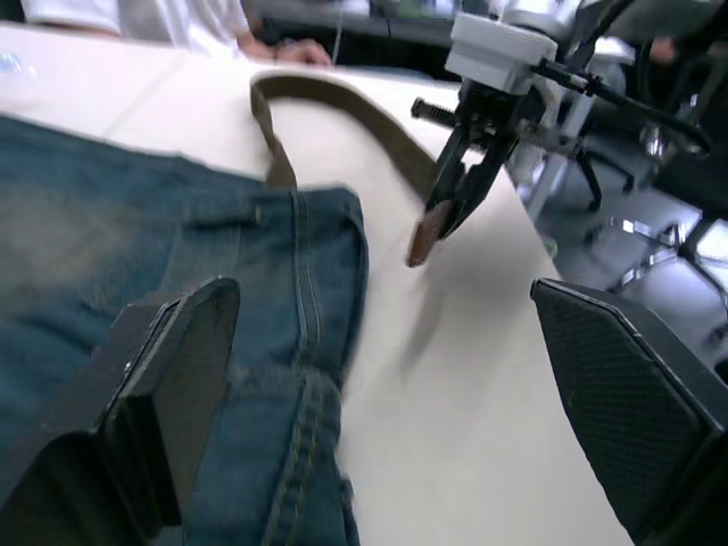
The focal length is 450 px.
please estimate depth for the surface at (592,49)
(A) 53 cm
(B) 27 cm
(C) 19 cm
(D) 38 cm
(B) 27 cm
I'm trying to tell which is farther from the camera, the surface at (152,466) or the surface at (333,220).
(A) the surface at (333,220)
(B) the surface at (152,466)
(A) the surface at (333,220)
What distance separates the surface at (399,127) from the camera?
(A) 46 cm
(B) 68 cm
(A) 46 cm
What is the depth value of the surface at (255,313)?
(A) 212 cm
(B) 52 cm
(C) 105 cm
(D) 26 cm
(D) 26 cm
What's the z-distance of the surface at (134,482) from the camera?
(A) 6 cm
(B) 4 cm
(A) 6 cm
